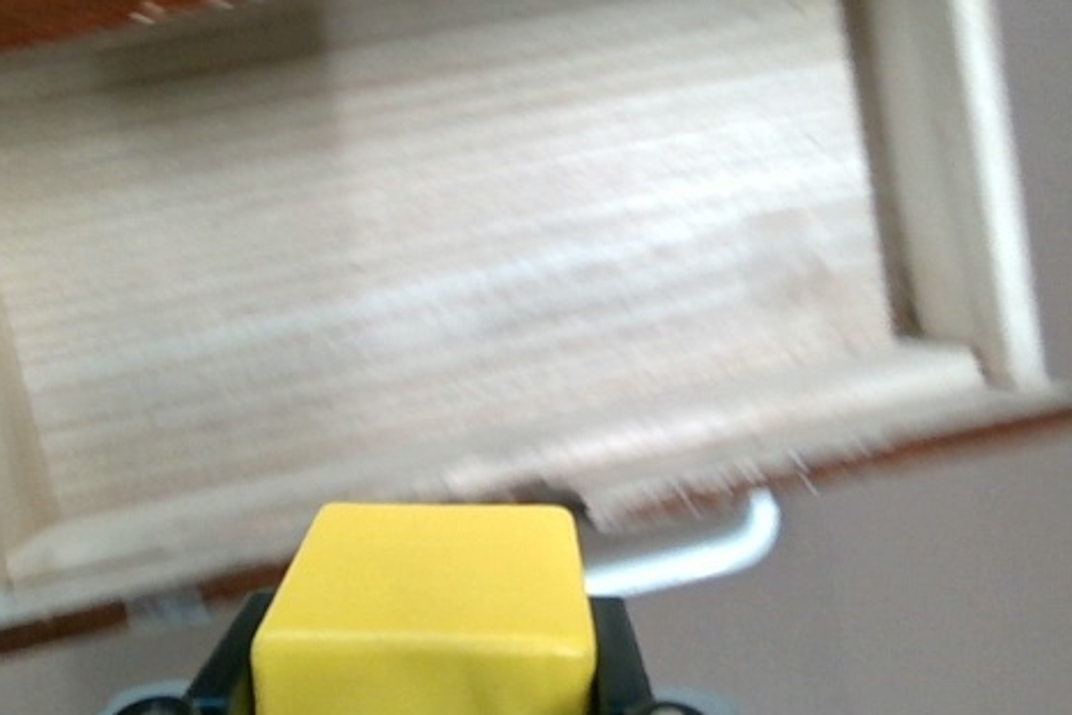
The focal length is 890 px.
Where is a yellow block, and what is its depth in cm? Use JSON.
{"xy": [426, 644], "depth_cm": 12.7}
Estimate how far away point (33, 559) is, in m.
0.271
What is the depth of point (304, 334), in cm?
29.8
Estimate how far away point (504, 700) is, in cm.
12.7
